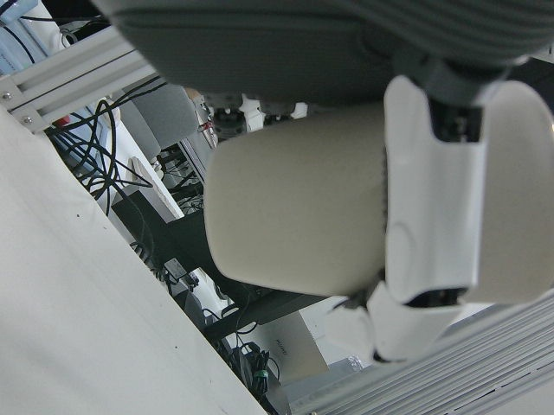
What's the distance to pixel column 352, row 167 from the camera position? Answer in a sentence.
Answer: From the lens, pixel column 352, row 167 is about 102 millimetres away.
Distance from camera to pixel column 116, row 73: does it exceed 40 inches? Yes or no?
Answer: no
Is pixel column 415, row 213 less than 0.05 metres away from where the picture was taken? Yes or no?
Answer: no
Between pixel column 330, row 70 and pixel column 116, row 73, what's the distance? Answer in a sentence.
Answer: A string stretched from pixel column 330, row 70 to pixel column 116, row 73 would measure 432 millimetres.
